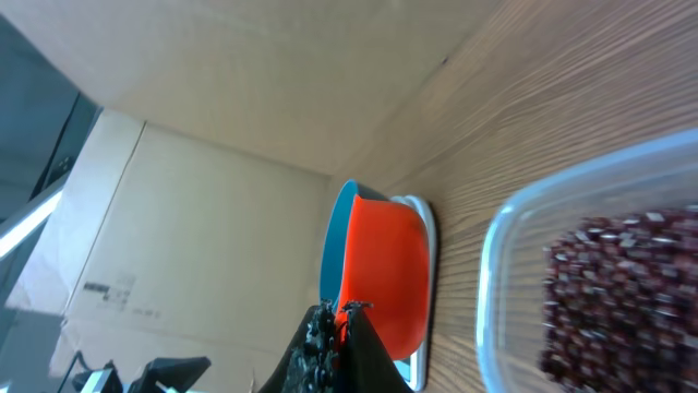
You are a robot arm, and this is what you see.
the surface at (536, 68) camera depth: 0.31 meters
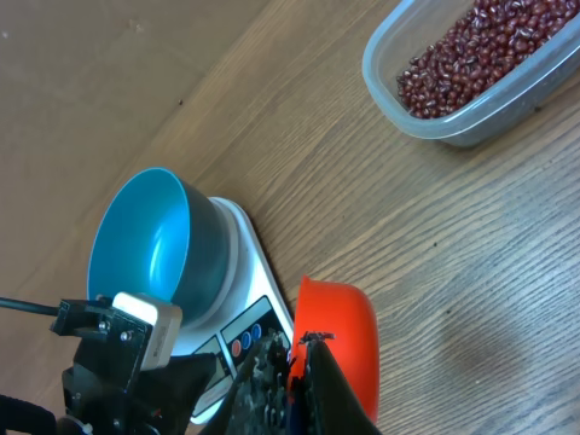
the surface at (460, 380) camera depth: 0.27 meters
